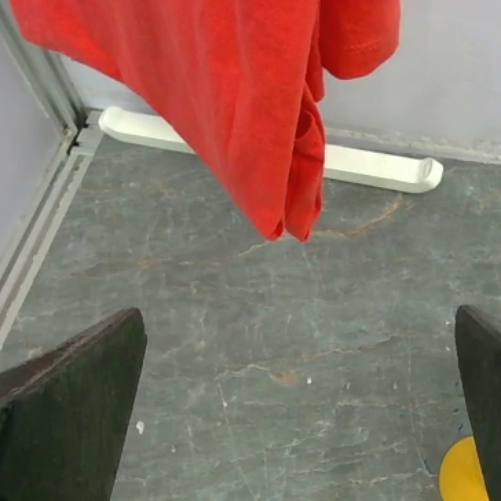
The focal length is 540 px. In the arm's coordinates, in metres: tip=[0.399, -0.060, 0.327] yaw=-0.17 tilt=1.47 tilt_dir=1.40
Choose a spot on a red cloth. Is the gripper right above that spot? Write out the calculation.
Red cloth: at (215, 43)
Spot straight below the gripper: (307, 499)
Offset right in the image ≈ -0.037 m
Offset up in the image ≈ 0.142 m
Image right, in the arm's axes = (cos(yaw), sin(yaw)) = (cos(-0.17), sin(-0.17)) = (0.986, -0.169)
Image up, in the arm's axes = (-sin(yaw), cos(yaw)) = (0.169, 0.986)
Move = offset right · image right + offset up · image up = -0.037 · (0.986, -0.169) + 0.142 · (0.169, 0.986) = (-0.012, 0.146) m
New position = tip + move = (0.399, -0.060) + (-0.012, 0.146) = (0.387, 0.086) m
Length of the move = √((-0.012)² + 0.146²) = 0.146 m
Lined up (within 0.02 m)? 0.146 ≥ 0.02, so no
